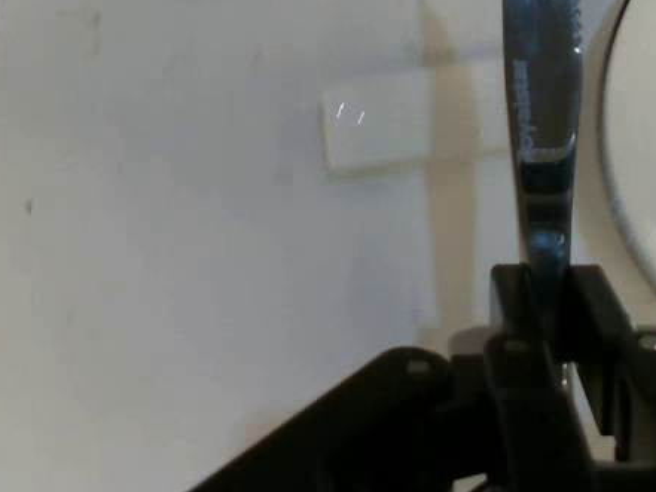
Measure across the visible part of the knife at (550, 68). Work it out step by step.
Real size ≈ 1.3 cm
Edges: (506, 71), (580, 67)
Size in the image = √((580 − 506)² + (71 − 67)²) = 74 px
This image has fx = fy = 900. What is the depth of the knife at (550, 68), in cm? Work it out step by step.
Distance from the camera = focal length × real size / size in the image = 900 × 1.3 / 74 = 15.8 cm
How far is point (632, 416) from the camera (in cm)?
12.7
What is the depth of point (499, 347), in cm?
13.8
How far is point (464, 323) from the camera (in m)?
0.322
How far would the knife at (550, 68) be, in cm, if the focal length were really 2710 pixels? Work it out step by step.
Distance from the camera = focal length × real size / size in the image = 2710 × 1.3 / 74 = 47.6 cm
